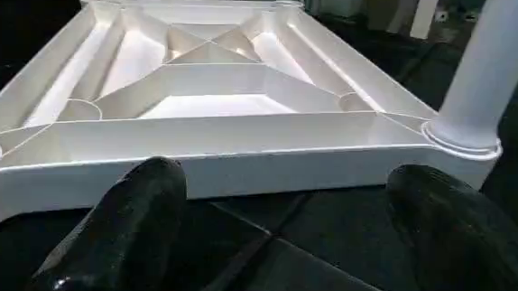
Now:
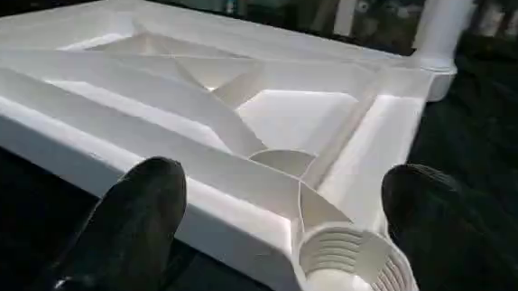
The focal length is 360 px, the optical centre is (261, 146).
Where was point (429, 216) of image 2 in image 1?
on the gripper
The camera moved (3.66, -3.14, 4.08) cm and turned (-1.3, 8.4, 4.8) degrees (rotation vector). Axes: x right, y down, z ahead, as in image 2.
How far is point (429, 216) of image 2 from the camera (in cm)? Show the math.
Match in image 1: it moves with the camera, so can't triangulate
Estimated depth ≈ 7.9 cm
